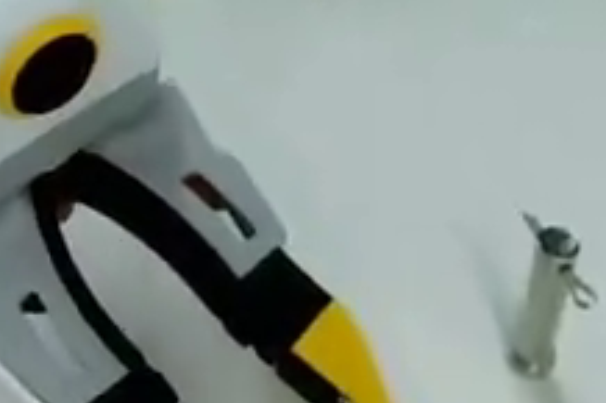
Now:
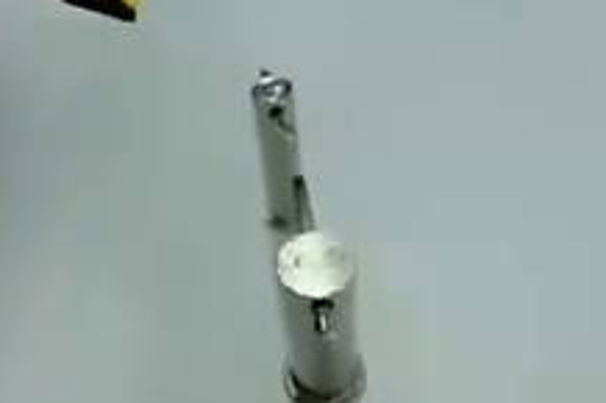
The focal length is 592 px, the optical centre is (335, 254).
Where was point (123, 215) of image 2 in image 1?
hidden
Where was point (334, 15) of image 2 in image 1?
[493, 110]
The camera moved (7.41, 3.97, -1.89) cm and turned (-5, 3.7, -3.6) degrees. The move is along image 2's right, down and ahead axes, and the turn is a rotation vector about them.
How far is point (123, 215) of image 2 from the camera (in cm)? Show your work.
Match in image 1: hidden, so can't triangulate
Depth ≈ 23.9 cm
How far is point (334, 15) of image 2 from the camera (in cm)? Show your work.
Match in image 1: (493, 110)
Lens distortion: too large to triangulate
Depth ≈ 33.1 cm
